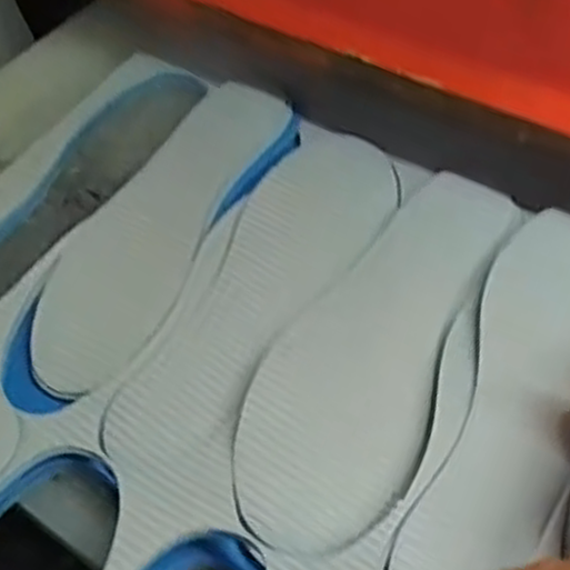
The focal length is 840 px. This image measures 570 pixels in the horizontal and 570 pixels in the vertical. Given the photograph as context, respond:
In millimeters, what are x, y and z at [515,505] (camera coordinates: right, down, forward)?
(107, 102, 386)

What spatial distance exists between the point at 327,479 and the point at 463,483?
0.216ft

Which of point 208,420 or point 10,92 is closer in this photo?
point 208,420

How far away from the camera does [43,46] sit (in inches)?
25.28

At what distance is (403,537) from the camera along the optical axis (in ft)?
1.208

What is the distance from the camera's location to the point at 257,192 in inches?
21.07

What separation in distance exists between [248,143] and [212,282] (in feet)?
0.374

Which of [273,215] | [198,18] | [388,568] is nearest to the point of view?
[388,568]

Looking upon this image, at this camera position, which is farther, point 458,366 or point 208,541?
point 458,366

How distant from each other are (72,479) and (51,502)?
19 mm

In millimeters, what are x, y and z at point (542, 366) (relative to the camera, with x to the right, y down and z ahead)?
(131, 41, 424)

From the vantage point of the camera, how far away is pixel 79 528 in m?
0.462

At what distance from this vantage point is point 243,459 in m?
0.412

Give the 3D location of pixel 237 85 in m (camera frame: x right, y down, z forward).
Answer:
(-0.034, -0.142, 0.603)

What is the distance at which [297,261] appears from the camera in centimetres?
49.9

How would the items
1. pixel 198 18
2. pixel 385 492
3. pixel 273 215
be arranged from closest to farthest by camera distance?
1. pixel 385 492
2. pixel 273 215
3. pixel 198 18

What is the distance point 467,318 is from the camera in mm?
450

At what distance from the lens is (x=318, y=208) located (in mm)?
523

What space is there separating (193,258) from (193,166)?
2.90 inches

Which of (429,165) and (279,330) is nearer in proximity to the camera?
(279,330)

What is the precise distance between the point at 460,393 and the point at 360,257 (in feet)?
0.371

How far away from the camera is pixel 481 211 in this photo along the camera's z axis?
50.0 centimetres
